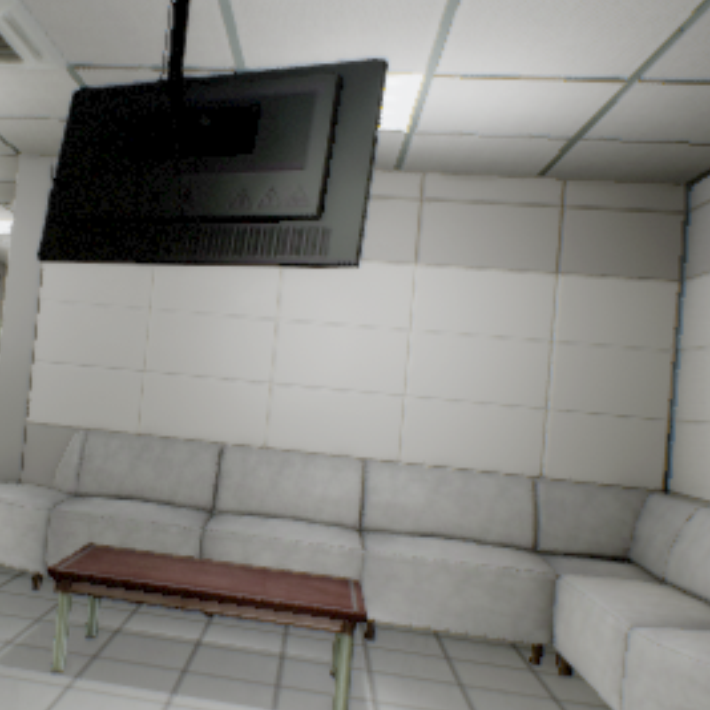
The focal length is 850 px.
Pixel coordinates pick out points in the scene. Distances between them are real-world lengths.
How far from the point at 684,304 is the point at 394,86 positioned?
296 centimetres

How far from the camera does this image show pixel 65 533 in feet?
18.3

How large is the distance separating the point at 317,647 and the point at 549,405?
2526mm

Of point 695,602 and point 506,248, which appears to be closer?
point 695,602

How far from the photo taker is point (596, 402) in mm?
6688

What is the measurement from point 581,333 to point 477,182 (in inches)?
52.8

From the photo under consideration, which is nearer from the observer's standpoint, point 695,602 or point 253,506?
point 695,602

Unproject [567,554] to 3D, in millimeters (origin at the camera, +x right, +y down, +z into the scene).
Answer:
(1387, 1382, 6382)

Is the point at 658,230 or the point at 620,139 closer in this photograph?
the point at 620,139

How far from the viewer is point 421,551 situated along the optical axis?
5.76 metres

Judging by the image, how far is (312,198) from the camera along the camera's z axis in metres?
3.31

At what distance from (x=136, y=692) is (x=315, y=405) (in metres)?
2.93

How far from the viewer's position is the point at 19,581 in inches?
228

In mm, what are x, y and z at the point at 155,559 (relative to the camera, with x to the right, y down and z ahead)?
(-1142, 1166, 4704)

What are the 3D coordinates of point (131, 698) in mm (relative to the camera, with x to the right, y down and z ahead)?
(-1087, 1665, 3989)

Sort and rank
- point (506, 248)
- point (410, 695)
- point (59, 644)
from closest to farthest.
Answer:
point (59, 644) → point (410, 695) → point (506, 248)

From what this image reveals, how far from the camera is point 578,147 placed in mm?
5925

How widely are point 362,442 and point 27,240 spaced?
311 cm

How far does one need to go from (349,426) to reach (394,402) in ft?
1.25

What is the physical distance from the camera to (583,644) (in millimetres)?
5054

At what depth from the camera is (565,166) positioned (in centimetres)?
637

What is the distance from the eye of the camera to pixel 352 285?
6.65m

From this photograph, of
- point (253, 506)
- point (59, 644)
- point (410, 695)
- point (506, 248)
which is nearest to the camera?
point (59, 644)
